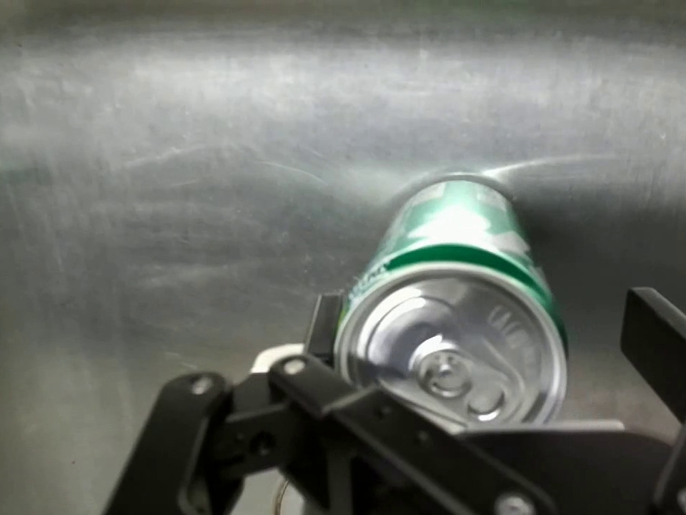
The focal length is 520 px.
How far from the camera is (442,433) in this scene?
0.286 feet

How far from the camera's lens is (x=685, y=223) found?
18.7cm

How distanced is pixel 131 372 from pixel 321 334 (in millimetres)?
164

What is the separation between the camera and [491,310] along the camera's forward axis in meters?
0.12

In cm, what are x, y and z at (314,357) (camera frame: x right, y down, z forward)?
(-0.7, 2.4, 12.6)

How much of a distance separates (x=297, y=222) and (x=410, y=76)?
74 millimetres

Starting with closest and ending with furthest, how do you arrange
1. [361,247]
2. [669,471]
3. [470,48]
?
1. [669,471]
2. [470,48]
3. [361,247]

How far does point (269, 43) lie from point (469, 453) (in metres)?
0.17

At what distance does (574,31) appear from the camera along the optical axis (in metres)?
0.18

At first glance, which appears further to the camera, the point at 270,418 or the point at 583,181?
the point at 583,181

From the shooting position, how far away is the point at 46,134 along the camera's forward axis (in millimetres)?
229

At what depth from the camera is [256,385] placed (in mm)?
119

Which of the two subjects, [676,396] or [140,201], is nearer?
[676,396]

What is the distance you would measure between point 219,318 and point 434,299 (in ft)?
0.48

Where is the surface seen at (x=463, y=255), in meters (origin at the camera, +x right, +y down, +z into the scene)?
(0.028, 0.000, 0.122)

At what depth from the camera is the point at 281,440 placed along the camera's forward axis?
0.12 meters

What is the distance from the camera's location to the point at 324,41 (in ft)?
0.65
